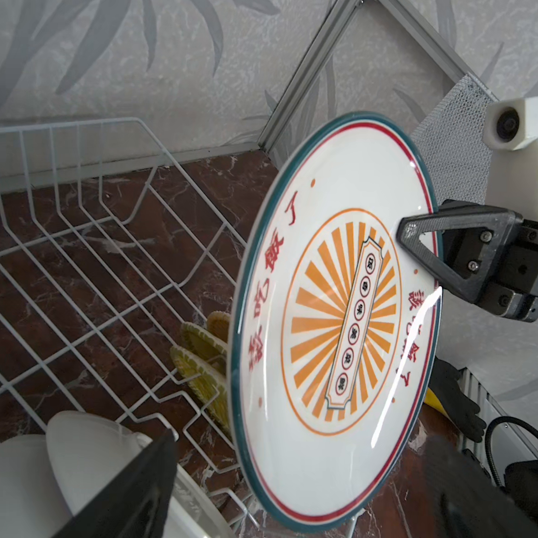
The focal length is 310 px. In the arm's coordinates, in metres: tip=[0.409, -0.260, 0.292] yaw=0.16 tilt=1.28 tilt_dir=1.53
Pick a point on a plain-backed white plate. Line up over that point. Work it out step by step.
Plain-backed white plate: pixel (93, 447)
Going straight down, the gripper lands at: (243, 478)
Offset right in the picture ≈ -0.049 m
Offset up in the picture ≈ 0.025 m
Picture right, in the arm's axes = (cos(yaw), sin(yaw)) = (cos(0.16), sin(0.16)) = (0.987, 0.159)
Picture up, in the arm's axes = (-sin(yaw), cos(yaw)) = (-0.159, 0.987)
Move = offset right × picture right + offset up × picture up = -0.049 × (0.987, 0.159) + 0.025 × (-0.159, 0.987) = (-0.052, 0.017) m
Goal = tip + move = (0.409, -0.260) + (-0.052, 0.017) = (0.357, -0.243) m
Distance to move = √((-0.052)² + 0.017²) = 0.055 m
Already lined up (within 0.02 m)? 0.055 ≥ 0.02, so no
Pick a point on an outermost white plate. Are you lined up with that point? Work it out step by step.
Outermost white plate: pixel (336, 302)
Going straight down, the gripper lands at: (243, 478)
Offset right in the picture ≈ 0.033 m
Offset up in the picture ≈ 0.077 m
Picture right, in the arm's axes = (cos(yaw), sin(yaw)) = (cos(0.16), sin(0.16)) = (0.987, 0.159)
Picture up, in the arm's axes = (-sin(yaw), cos(yaw)) = (-0.159, 0.987)
Move = offset right × picture right + offset up × picture up = 0.033 × (0.987, 0.159) + 0.077 × (-0.159, 0.987) = (0.020, 0.081) m
Goal = tip + move = (0.409, -0.260) + (0.020, 0.081) = (0.429, -0.179) m
Distance to move = √(0.020² + 0.081²) = 0.083 m
Lined up (within 0.02 m)? 0.083 ≥ 0.02, so no
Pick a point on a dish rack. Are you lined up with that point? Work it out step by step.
Dish rack: pixel (62, 263)
Going straight down, the gripper lands at: (243, 478)
Offset right in the picture ≈ -0.143 m
Offset up in the picture ≈ 0.222 m
Picture right, in the arm's axes = (cos(yaw), sin(yaw)) = (cos(0.16), sin(0.16)) = (0.987, 0.159)
Picture up, in the arm's axes = (-sin(yaw), cos(yaw)) = (-0.159, 0.987)
Move = offset right × picture right + offset up × picture up = -0.143 × (0.987, 0.159) + 0.222 × (-0.159, 0.987) = (-0.176, 0.196) m
Goal = tip + move = (0.409, -0.260) + (-0.176, 0.196) = (0.233, -0.064) m
Distance to move = √((-0.176)² + 0.196²) = 0.263 m
Lined up (within 0.02 m)? 0.263 ≥ 0.02, so no
